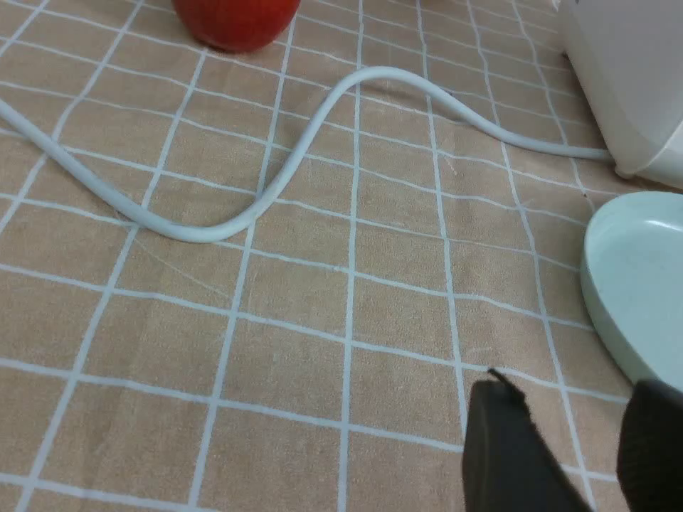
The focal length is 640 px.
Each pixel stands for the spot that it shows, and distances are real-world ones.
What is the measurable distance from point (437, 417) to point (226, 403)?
0.084 m

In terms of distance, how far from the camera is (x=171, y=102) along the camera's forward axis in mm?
333

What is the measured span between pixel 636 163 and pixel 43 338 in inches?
13.42

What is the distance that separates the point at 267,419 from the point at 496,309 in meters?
0.133

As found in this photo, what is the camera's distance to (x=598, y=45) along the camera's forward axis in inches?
18.74

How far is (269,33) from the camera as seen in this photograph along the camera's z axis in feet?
1.228

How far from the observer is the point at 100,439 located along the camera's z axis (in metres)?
0.203

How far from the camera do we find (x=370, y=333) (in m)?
0.272

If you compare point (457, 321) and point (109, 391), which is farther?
point (457, 321)

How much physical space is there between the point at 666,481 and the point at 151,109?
0.942ft

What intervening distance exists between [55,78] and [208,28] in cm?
9.2

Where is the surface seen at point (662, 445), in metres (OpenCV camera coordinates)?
(0.050, 0.030, 0.102)

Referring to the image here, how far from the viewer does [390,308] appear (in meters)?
0.286

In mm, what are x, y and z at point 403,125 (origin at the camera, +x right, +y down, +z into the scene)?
(37, -80, 394)

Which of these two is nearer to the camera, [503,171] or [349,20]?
[503,171]

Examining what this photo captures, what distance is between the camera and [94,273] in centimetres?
24.5

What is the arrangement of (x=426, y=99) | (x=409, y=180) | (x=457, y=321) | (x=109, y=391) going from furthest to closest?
(x=426, y=99) → (x=409, y=180) → (x=457, y=321) → (x=109, y=391)

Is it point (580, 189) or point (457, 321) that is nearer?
point (457, 321)

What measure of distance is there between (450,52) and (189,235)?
0.987ft

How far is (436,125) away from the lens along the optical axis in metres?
0.407

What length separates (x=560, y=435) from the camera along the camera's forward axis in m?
0.270

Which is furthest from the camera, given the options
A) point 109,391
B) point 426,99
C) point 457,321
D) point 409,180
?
point 426,99

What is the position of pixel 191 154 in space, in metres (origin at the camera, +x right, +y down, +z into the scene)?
(-0.073, -0.049, 0.311)
